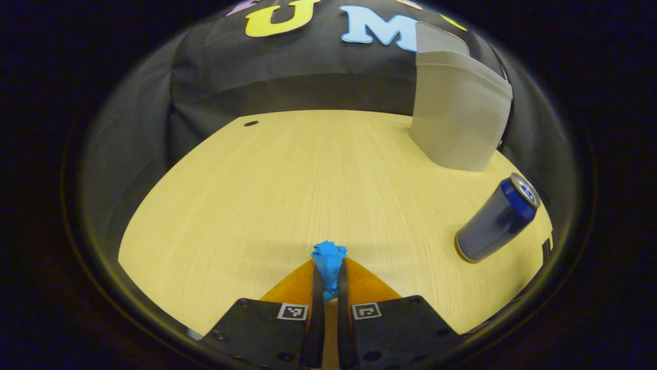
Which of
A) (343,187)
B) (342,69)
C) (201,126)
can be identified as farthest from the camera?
(201,126)

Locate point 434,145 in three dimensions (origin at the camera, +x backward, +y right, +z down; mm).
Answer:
(-283, 229, -110)

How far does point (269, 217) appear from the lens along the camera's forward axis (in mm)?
204

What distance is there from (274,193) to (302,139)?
201 millimetres

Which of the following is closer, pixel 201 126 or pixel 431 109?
pixel 431 109

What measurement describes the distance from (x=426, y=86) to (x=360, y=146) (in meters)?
0.229

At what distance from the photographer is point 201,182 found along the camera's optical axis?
265 mm

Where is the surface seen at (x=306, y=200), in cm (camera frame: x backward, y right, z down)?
(-22.6, -2.9, 1.5)

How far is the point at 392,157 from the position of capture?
1.016ft

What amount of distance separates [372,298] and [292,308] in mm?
46

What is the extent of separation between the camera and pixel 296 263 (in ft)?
0.512

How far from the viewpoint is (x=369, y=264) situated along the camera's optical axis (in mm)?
152

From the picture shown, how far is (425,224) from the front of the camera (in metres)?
0.186

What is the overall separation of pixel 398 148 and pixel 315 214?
26.4 centimetres

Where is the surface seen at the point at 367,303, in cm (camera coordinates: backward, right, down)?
(-6.5, 2.1, 6.7)

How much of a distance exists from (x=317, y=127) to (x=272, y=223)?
1.145ft

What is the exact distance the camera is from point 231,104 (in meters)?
0.547

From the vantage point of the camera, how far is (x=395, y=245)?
16.7 centimetres

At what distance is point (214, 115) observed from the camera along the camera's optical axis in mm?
571

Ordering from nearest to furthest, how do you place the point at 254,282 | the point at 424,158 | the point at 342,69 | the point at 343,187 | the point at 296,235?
the point at 254,282, the point at 296,235, the point at 343,187, the point at 424,158, the point at 342,69

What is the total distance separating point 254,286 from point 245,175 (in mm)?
217

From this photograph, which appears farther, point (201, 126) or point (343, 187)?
point (201, 126)
